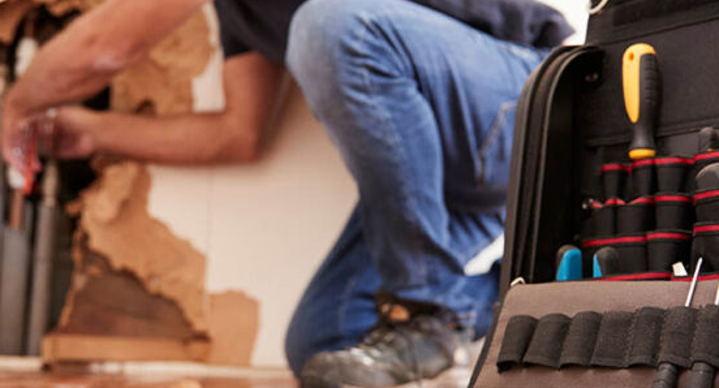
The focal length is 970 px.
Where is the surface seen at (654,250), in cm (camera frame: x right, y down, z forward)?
(32, 6, 106)

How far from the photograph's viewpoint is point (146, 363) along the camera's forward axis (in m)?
2.41

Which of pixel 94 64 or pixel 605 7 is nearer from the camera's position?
pixel 605 7

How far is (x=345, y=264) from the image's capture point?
220 cm

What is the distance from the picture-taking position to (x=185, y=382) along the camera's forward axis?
1.59 metres

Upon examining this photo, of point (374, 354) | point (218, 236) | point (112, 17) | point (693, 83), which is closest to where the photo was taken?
point (693, 83)

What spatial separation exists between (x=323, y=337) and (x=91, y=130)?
2.60 ft

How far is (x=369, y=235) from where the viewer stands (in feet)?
6.35

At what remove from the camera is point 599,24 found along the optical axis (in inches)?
48.0

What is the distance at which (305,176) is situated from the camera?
2419mm

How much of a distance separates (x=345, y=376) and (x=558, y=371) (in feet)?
2.49

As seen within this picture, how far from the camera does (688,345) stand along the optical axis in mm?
851

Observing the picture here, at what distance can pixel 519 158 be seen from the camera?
1.16 m

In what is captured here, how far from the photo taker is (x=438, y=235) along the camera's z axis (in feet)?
6.15

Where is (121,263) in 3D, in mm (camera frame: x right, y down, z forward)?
(-593, 173, 2421)

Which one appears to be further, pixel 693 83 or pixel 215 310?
pixel 215 310

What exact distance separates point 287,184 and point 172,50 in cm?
45

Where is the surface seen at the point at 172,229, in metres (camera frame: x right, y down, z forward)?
(-0.47, 0.09, 2.43)

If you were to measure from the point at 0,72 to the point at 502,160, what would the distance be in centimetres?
130

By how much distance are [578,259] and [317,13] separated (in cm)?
88

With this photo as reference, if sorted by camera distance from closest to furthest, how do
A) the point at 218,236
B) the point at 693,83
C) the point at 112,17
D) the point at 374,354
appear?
the point at 693,83
the point at 374,354
the point at 112,17
the point at 218,236

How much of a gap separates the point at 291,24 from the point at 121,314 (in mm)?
909
